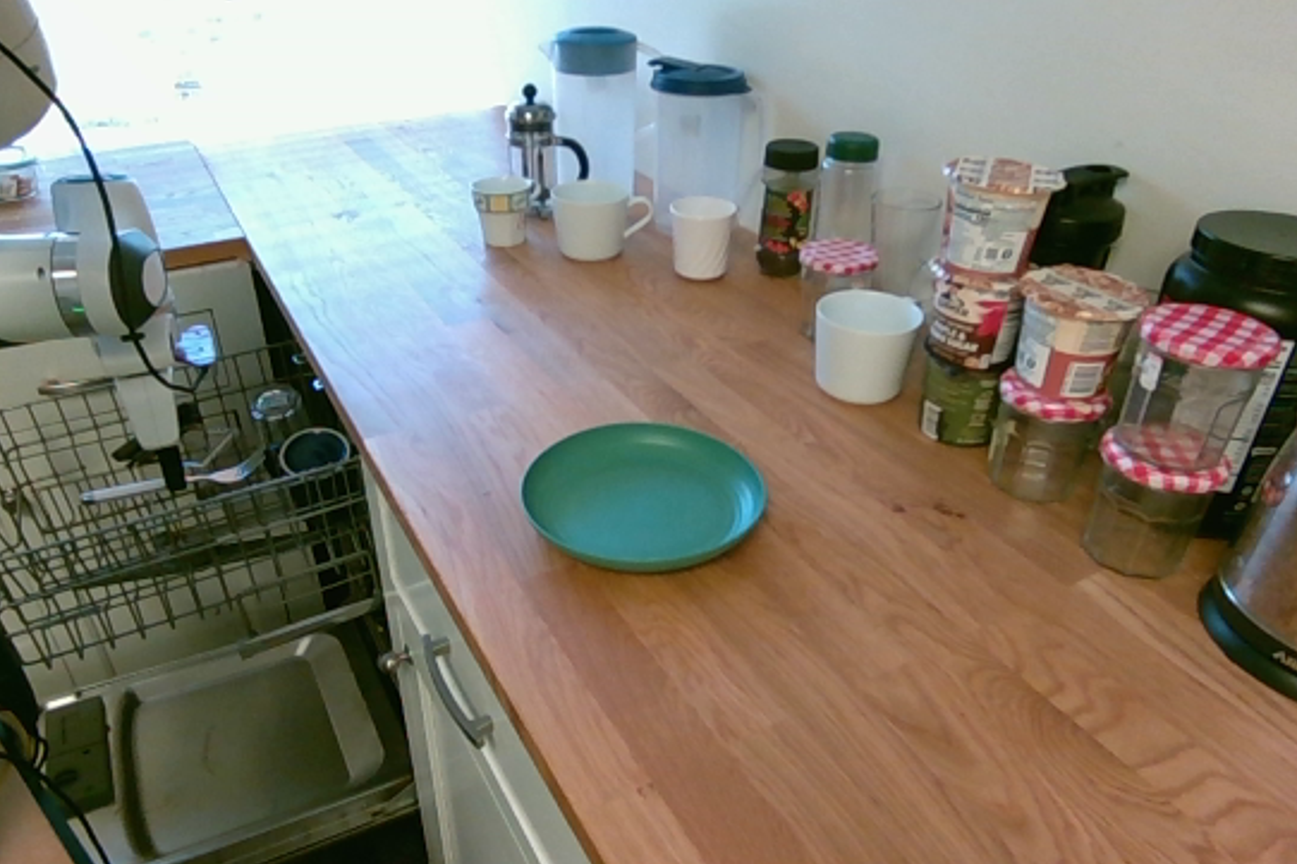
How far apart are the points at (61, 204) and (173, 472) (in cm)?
31.4
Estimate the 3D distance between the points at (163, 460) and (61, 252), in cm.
28.9
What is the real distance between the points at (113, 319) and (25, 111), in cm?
21.2
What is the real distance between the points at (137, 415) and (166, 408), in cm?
2.7
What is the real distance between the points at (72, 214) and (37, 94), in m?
0.201
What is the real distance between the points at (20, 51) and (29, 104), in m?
0.038
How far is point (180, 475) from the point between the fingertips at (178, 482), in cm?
1.9
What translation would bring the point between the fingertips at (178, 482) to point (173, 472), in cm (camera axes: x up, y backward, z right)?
1.2, 2.0, 0.4
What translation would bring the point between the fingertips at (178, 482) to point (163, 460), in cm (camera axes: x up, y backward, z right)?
2.5, 3.4, 0.0
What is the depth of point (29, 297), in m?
0.803
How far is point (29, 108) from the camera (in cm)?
66.3
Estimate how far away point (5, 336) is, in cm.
82.2
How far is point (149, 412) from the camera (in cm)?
91.7
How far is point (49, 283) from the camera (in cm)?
80.3
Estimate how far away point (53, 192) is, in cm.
86.6
